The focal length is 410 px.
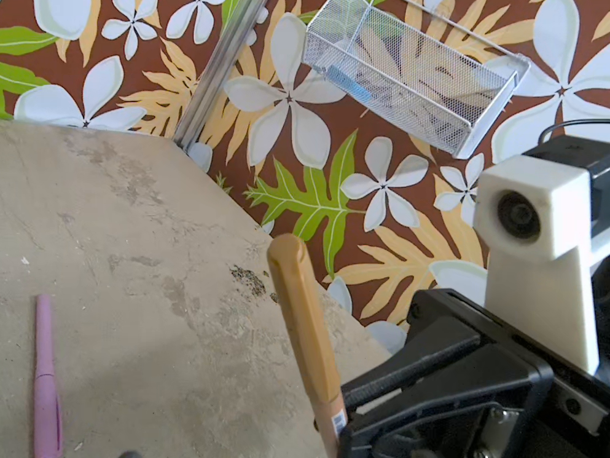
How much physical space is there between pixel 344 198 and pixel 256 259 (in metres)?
0.207

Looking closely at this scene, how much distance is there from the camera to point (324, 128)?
0.741m

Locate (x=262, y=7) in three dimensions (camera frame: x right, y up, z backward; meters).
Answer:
(-0.081, 0.379, -0.768)

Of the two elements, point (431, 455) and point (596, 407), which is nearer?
point (431, 455)

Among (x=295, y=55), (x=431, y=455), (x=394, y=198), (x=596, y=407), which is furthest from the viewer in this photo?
(x=295, y=55)

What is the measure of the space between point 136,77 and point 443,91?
1.615 feet

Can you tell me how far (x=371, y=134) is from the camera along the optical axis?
70.9 cm

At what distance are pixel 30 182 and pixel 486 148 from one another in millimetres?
607

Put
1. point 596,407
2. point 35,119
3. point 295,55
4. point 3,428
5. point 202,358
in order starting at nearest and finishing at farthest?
point 596,407, point 3,428, point 202,358, point 35,119, point 295,55

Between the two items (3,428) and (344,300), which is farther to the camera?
(344,300)

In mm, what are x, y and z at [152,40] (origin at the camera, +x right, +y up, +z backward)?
(-247, 281, -655)

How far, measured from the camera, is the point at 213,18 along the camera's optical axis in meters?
0.731

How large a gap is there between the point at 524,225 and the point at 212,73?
742mm

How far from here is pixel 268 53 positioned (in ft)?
2.541

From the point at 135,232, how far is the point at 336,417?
407 millimetres

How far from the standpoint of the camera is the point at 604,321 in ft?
0.730

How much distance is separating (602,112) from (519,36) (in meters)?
0.145

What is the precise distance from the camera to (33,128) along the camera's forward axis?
0.522m

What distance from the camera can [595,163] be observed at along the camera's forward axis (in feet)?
0.508

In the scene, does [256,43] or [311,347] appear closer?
[311,347]

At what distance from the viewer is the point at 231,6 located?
29.48 inches

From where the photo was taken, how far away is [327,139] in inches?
29.20

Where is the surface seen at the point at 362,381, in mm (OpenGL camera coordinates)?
(23, -58, -167)
